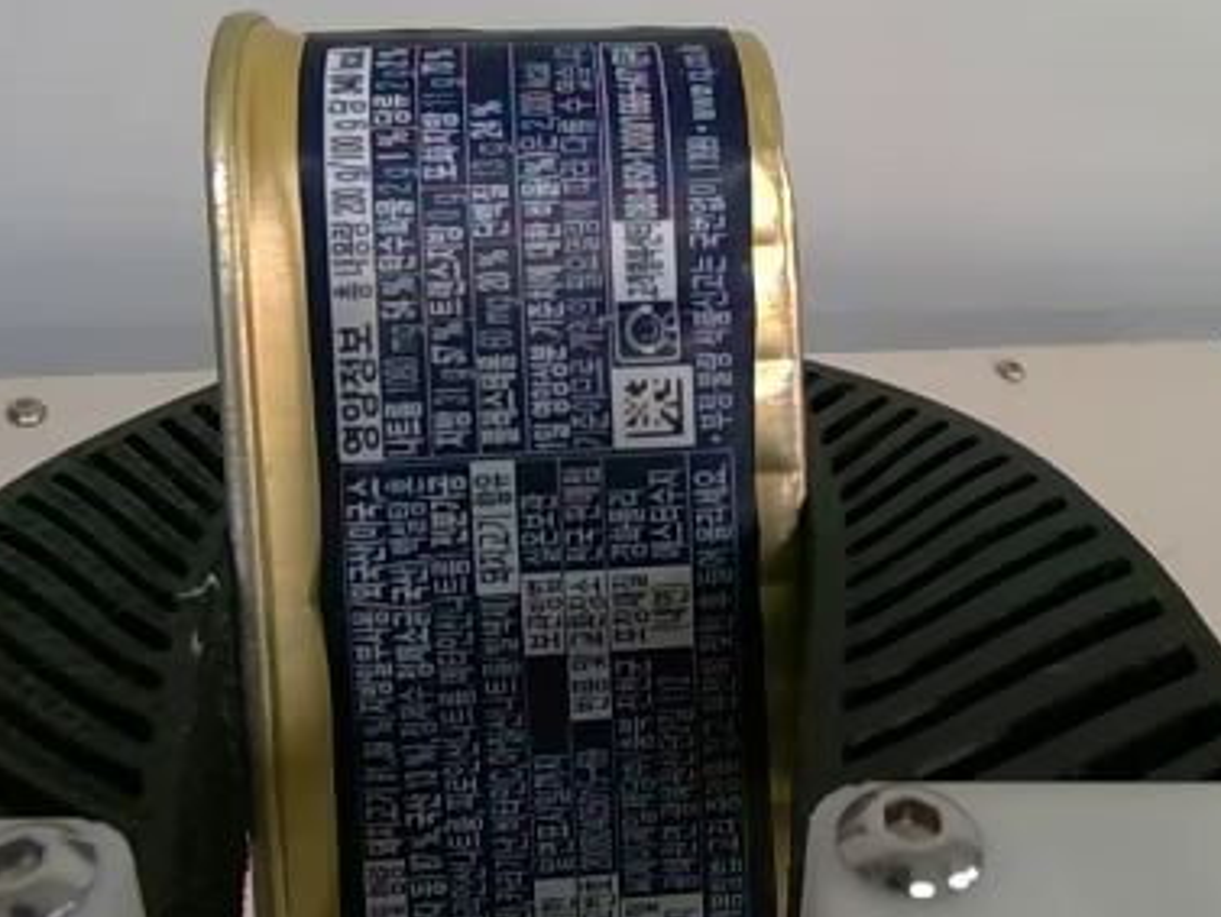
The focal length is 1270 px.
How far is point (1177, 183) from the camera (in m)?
0.63
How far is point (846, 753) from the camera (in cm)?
8.3
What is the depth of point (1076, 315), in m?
0.68
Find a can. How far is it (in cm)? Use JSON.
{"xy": [503, 251], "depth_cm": 10.2}
